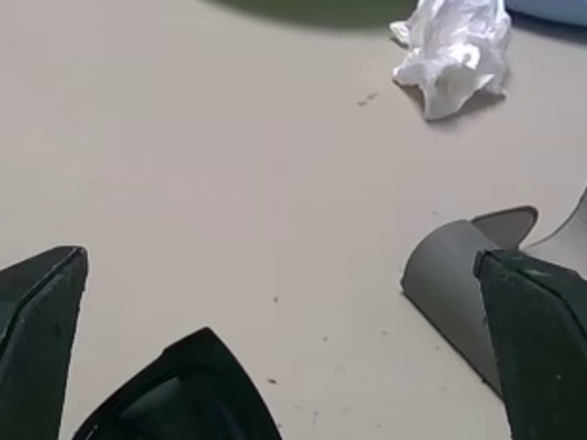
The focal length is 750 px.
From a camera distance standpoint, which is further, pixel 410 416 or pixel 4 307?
pixel 410 416

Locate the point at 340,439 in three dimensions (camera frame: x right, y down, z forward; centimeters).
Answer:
(1.2, 5.9, 20.6)

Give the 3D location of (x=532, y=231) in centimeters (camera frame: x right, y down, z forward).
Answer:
(9.0, 0.4, 30.1)

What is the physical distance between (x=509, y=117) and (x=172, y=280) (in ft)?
0.66

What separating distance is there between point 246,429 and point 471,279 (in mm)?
91

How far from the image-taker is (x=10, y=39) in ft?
1.09

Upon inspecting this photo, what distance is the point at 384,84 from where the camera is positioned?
36.8 centimetres

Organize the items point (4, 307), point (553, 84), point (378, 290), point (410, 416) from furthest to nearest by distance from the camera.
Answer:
point (553, 84), point (378, 290), point (410, 416), point (4, 307)

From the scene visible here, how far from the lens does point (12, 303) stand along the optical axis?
0.10 m

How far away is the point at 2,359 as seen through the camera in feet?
0.29

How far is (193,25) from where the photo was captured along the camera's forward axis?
37.7cm

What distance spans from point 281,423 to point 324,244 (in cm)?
7.9

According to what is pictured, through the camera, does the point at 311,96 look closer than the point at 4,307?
No

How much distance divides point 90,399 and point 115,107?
0.15 metres

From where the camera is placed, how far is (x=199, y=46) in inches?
14.22

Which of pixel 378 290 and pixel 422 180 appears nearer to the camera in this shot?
pixel 378 290

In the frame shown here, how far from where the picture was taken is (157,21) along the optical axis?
37.2 centimetres

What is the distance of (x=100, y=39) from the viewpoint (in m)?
0.35

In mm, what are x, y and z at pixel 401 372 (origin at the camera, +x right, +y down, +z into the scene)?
(31, 45, 230)

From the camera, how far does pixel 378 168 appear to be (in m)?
0.31

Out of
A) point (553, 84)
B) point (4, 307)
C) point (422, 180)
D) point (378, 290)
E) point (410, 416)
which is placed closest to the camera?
point (4, 307)

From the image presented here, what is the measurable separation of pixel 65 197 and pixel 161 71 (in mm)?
101
